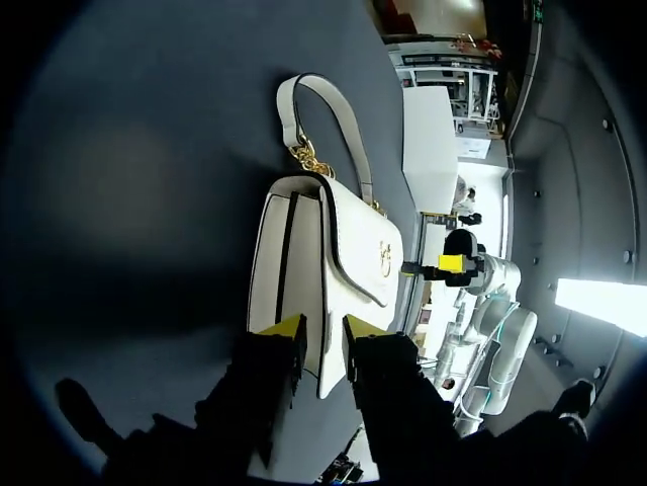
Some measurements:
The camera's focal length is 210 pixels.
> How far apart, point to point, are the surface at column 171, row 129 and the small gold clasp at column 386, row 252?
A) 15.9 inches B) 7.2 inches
B
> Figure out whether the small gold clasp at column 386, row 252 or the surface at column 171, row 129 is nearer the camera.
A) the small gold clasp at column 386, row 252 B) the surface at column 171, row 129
B
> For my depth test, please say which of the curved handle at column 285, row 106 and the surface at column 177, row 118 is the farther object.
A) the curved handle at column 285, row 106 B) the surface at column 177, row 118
A
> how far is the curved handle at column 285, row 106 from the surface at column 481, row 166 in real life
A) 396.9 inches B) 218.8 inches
B
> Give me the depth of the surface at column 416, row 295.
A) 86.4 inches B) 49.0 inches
B
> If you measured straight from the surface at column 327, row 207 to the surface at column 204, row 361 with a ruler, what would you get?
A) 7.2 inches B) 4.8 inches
B
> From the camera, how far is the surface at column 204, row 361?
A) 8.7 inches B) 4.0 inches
B
